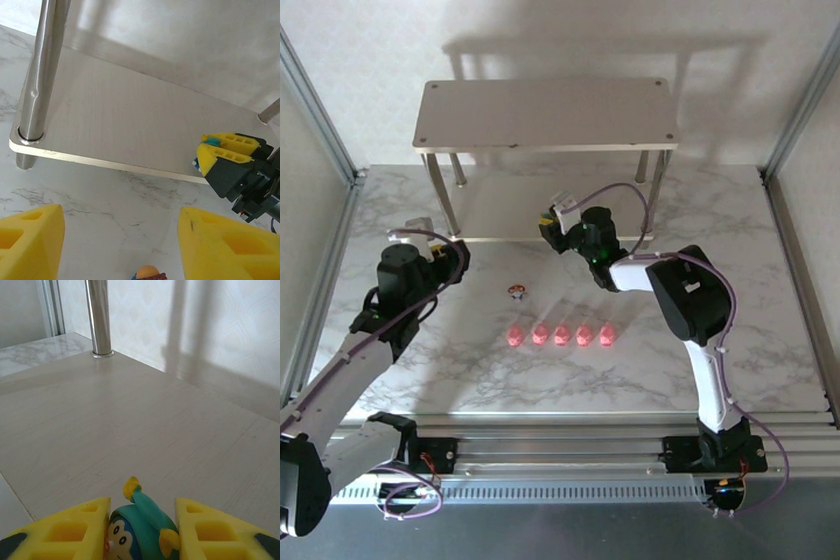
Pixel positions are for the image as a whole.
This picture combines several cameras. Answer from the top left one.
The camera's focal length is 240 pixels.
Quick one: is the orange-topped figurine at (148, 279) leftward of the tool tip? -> no
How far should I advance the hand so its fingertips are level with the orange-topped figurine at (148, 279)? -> 0.079 m
